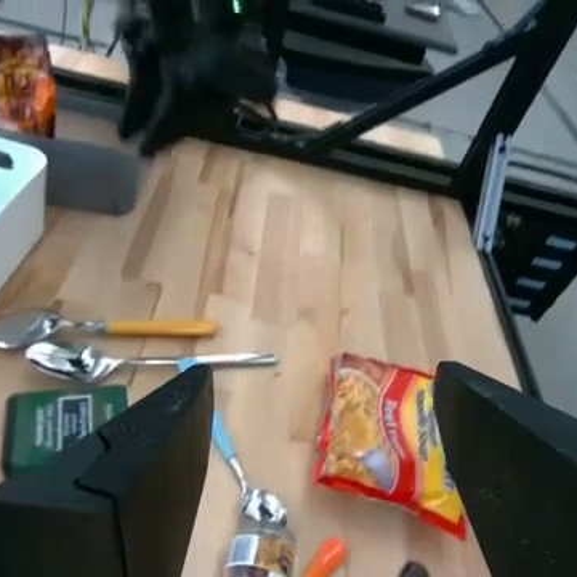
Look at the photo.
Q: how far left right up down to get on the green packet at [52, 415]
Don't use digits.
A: Seventeen centimetres to the left and fourteen centimetres down
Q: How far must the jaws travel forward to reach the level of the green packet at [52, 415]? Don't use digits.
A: Twenty-one centimetres
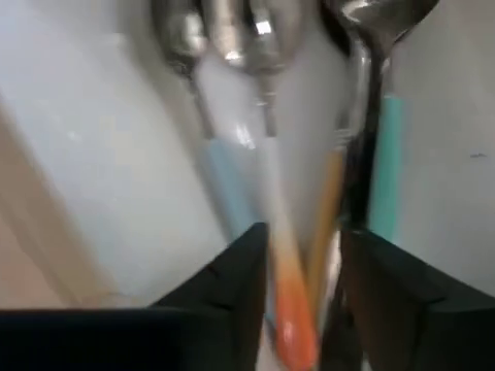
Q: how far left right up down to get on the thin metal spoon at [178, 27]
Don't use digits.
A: Five centimetres to the left and seven centimetres up
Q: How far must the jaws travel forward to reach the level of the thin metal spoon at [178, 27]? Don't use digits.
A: Five centimetres
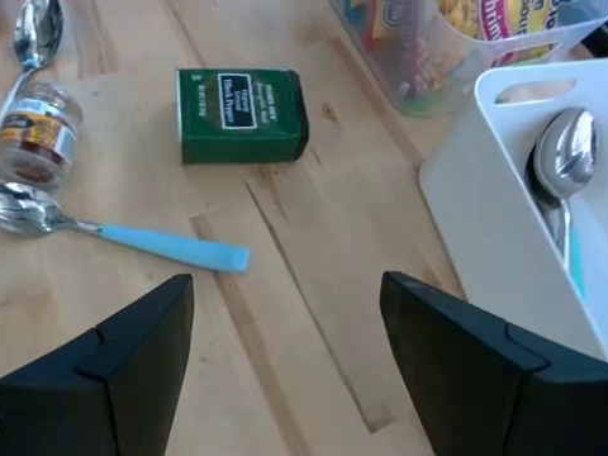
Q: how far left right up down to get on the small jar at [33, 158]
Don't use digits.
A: Thirteen centimetres to the left and one centimetre up
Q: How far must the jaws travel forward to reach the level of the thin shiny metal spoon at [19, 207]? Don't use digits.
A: Twelve centimetres
